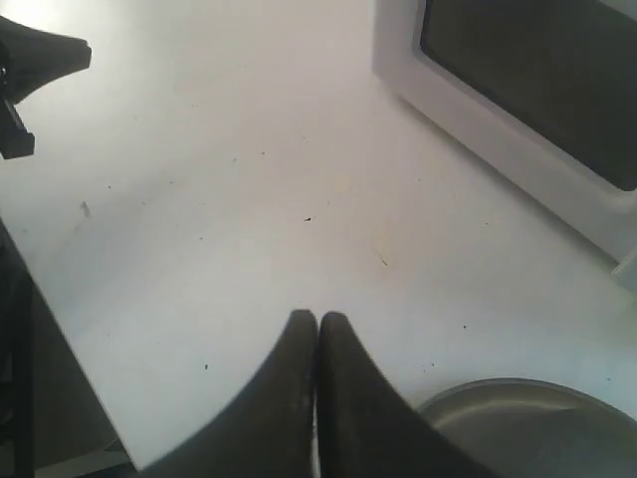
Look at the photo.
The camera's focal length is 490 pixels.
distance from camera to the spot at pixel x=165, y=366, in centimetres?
39.3 centimeters
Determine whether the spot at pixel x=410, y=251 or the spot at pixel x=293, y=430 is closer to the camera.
the spot at pixel x=293, y=430
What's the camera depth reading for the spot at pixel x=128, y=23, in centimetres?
65.9 centimeters
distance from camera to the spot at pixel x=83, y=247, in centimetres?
46.2 centimeters
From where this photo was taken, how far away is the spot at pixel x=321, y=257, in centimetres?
44.0 centimeters
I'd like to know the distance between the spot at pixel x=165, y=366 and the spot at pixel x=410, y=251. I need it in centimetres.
22.8 centimeters
